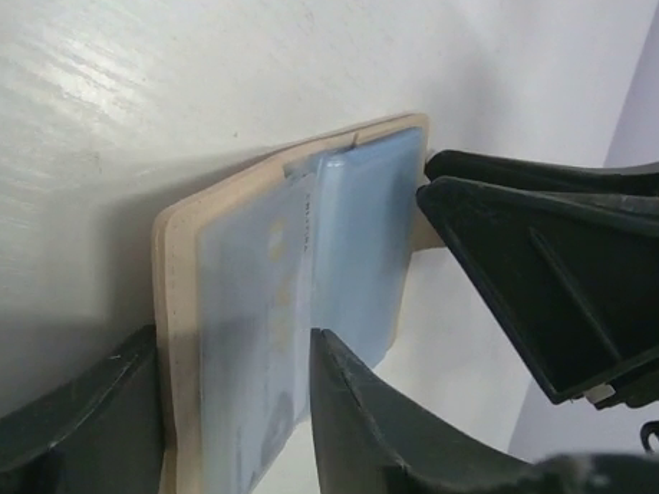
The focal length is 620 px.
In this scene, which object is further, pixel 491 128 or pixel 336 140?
pixel 491 128

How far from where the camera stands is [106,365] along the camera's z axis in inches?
4.30

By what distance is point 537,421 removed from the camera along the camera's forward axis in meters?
0.77

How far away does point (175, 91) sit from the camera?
0.13 metres

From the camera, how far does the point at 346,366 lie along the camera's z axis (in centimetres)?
11.3

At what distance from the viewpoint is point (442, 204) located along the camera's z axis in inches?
8.43

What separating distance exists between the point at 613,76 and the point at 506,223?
0.50 metres

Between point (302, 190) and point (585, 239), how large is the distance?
0.300ft

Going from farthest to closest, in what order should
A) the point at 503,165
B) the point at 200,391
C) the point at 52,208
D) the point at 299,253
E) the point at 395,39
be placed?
the point at 503,165 → the point at 395,39 → the point at 299,253 → the point at 200,391 → the point at 52,208

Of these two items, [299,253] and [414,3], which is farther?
[414,3]

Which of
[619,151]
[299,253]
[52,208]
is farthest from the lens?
[619,151]

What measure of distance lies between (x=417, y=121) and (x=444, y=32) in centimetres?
3.6

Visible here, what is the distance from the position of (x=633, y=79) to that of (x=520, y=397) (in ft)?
1.30

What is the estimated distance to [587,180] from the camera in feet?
0.85

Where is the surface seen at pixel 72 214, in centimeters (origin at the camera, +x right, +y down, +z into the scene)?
(-5.1, -0.6, 11.8)

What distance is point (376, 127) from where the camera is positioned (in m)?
0.22

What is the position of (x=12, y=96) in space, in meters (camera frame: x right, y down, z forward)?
(-0.054, -0.025, 0.101)

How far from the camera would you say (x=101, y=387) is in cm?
9.7

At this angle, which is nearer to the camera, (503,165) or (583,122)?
(503,165)

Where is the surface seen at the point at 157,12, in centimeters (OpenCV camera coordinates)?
(-3.5, -4.7, 12.4)

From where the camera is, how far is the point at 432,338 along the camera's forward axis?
35.6 cm

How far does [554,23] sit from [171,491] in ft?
1.18
